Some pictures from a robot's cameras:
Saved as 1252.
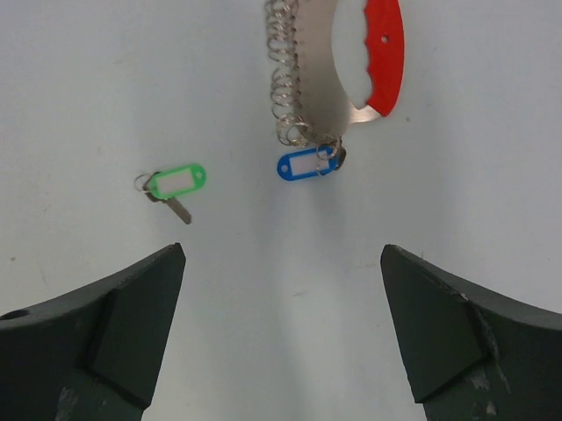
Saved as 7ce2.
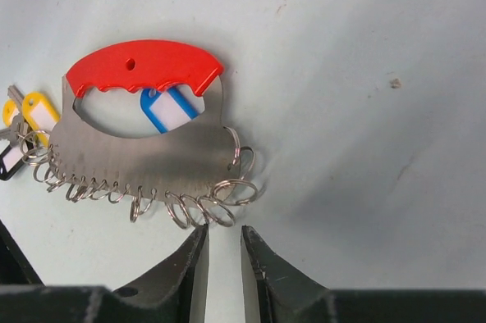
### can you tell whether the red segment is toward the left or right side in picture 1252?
right

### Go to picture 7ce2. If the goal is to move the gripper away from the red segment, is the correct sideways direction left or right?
right

